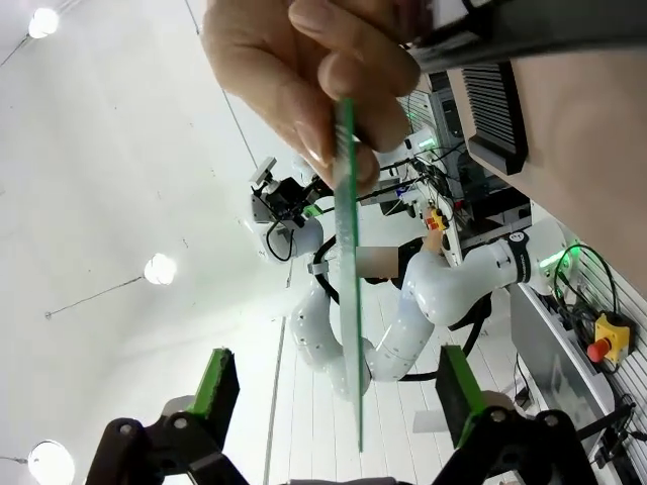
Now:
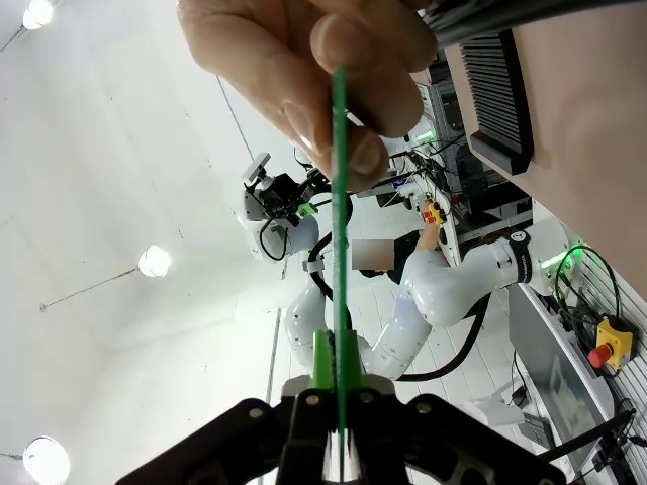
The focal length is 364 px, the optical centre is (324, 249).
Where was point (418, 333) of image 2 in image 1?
[420, 333]
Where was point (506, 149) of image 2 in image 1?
[502, 150]
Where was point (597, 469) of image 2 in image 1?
[600, 465]
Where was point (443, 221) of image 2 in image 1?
[445, 227]
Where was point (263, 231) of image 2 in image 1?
[269, 234]
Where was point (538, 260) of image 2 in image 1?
[536, 259]
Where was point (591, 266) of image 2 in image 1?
[589, 264]
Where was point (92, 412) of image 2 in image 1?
[97, 419]
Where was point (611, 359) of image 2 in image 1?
[609, 353]
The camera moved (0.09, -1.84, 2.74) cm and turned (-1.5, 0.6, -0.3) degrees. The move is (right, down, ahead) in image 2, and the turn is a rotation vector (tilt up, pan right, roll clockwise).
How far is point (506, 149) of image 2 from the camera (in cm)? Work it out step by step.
Match in image 1: (502, 150)
Lens distortion: too large to triangulate
Estimated depth: about 55.1 cm
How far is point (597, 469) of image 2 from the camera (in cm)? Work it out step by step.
Match in image 1: (600, 465)
Lens distortion: too large to triangulate
Estimated depth: about 58.3 cm
